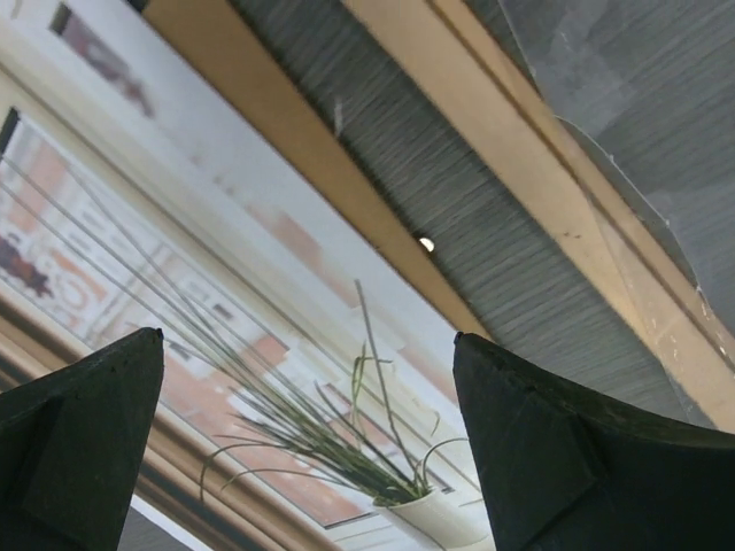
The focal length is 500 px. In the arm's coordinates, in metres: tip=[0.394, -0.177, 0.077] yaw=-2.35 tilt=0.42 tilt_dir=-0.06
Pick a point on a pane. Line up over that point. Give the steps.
Pane: at (46, 240)
Going straight down, the gripper lands at: (346, 258)
Offset right in the image ≈ -0.141 m
Offset up in the image ≈ -0.012 m (as if seen from straight overhead; perspective puts the point's pixel above the landing spot)
Image right, in the arm's axes = (cos(yaw), sin(yaw)) = (cos(-2.35), sin(-2.35)) = (-0.703, -0.711)
Image up, in the arm's axes = (-sin(yaw), cos(yaw)) = (0.711, -0.703)
Move = offset right × image right + offset up × image up = -0.141 × (-0.703, -0.711) + (-0.012) × (0.711, -0.703) = (0.091, 0.109) m
New position = tip + move = (0.394, -0.177) + (0.091, 0.109) = (0.485, -0.068) m
Distance to move = √(0.091² + 0.109²) = 0.142 m
Lined up already (within 0.02 m)? 0.142 ≥ 0.02, so no
